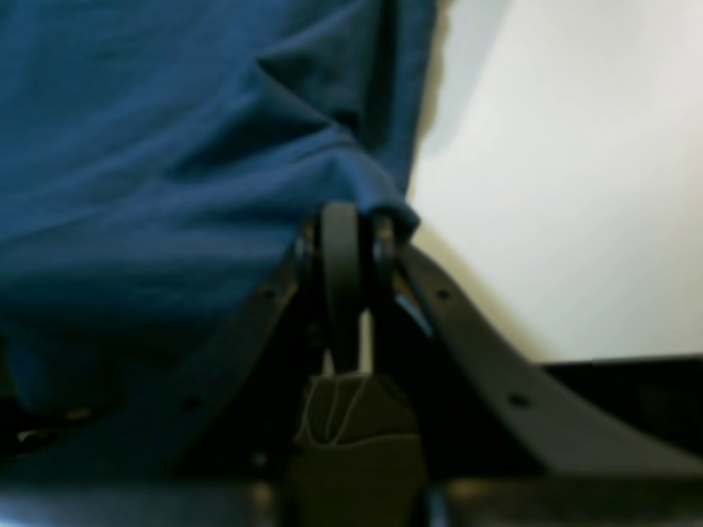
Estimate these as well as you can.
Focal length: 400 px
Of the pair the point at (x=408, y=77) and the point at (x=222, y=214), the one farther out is the point at (x=408, y=77).
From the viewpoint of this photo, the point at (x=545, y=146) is 8 inches away.
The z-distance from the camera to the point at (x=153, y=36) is 8 inches.
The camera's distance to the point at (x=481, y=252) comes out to 8 inches.
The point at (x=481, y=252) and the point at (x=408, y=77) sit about 4 inches from each other.
